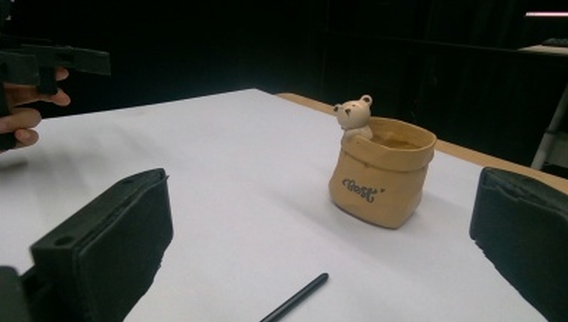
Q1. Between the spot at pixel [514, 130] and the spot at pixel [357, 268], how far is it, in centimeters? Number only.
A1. 207.7

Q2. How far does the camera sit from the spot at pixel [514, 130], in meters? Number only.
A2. 1.815

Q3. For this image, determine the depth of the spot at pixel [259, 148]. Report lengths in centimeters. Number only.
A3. 42.2

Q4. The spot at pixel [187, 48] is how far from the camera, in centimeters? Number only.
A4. 102.5

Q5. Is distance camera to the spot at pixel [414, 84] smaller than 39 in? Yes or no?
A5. No.

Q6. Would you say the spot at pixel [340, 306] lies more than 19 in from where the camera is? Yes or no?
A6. No.

